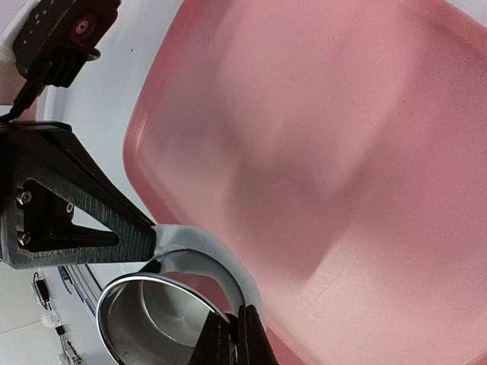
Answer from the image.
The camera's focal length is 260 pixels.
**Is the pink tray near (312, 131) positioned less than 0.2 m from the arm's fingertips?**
Yes

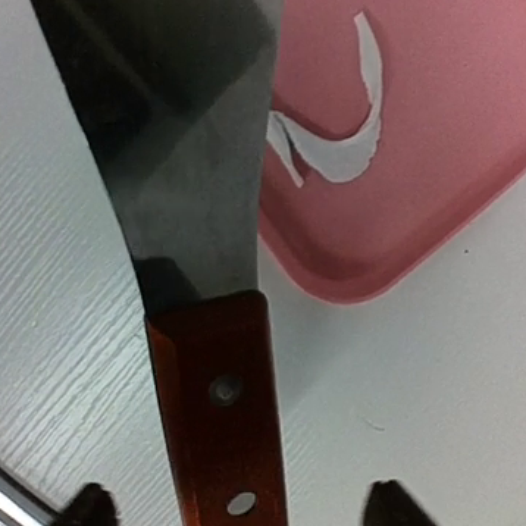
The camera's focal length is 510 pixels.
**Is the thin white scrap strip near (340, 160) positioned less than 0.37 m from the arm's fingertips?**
Yes

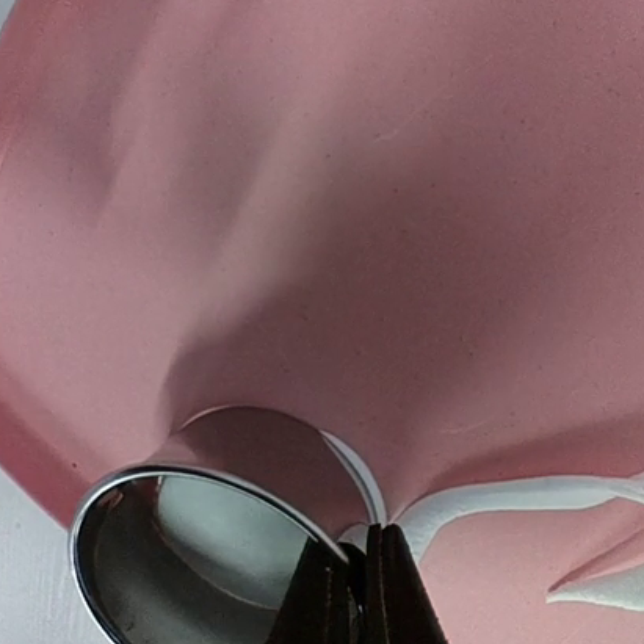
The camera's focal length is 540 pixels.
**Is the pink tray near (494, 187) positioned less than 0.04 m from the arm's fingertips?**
No

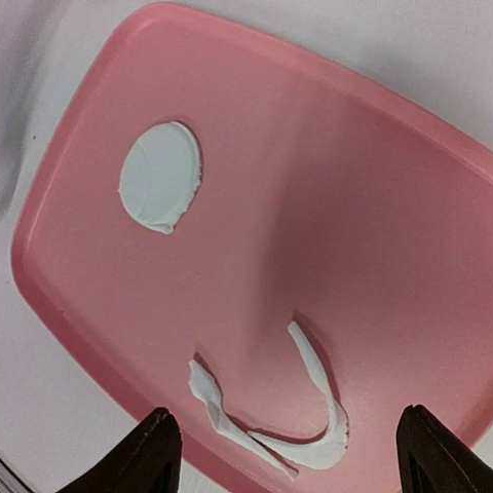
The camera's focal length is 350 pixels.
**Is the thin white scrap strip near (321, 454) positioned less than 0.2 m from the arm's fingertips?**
Yes

